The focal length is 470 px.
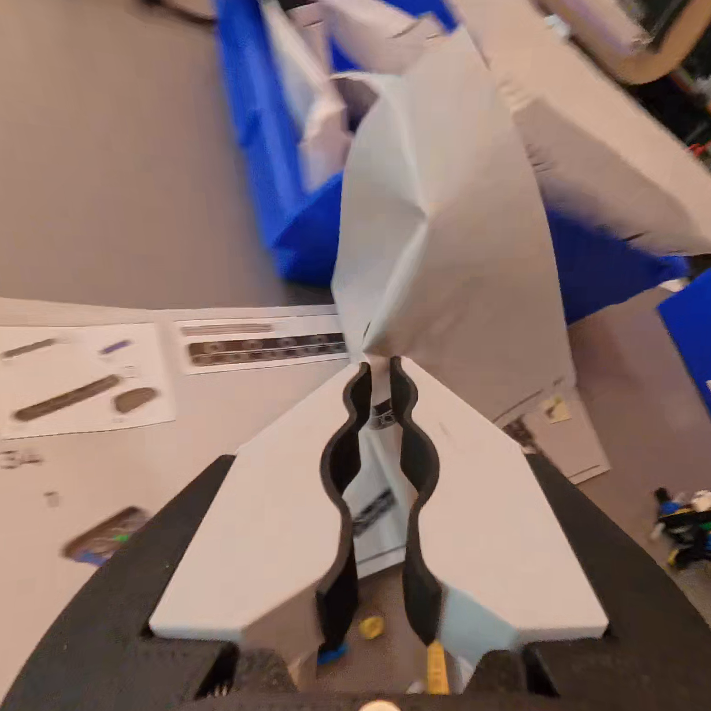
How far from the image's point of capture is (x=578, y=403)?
0.357 meters

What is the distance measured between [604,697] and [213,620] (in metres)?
0.052

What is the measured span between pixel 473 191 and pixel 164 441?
13.6 centimetres

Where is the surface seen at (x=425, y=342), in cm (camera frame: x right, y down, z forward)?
(2.3, -0.3, 15.3)

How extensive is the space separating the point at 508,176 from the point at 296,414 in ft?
0.299

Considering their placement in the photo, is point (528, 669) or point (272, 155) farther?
point (272, 155)

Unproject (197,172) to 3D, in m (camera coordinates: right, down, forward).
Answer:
(-0.080, -0.090, 0.259)

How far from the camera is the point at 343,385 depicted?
0.392 ft

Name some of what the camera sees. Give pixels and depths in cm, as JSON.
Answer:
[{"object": "instruction booklet", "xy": [73, 400], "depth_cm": 16.7}]

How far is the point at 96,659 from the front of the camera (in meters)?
0.058

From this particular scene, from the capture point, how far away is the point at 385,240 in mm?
150

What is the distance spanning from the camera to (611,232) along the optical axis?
0.875ft

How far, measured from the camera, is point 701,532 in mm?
329

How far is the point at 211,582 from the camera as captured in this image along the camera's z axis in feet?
0.223

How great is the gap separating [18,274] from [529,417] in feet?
0.934

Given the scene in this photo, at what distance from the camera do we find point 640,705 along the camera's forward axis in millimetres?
49
